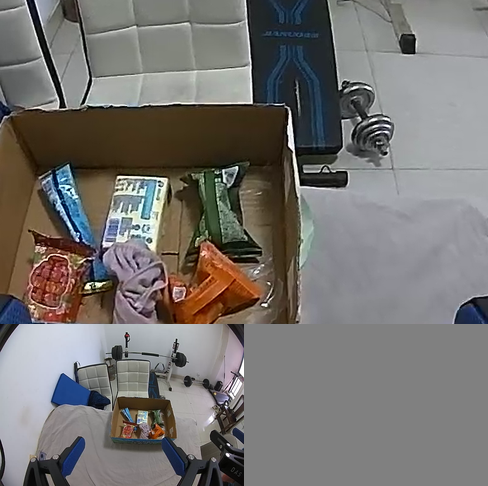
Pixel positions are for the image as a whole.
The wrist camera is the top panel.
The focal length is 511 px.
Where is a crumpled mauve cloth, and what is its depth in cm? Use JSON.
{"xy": [134, 283], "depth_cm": 46.5}
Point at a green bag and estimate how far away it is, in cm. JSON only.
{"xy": [219, 210], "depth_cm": 52.6}
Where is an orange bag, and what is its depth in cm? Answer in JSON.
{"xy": [215, 296], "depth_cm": 47.1}
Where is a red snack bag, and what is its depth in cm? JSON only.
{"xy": [53, 279], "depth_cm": 49.1}
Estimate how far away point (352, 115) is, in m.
1.595
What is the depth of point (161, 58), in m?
1.168
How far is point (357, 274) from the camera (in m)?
0.533
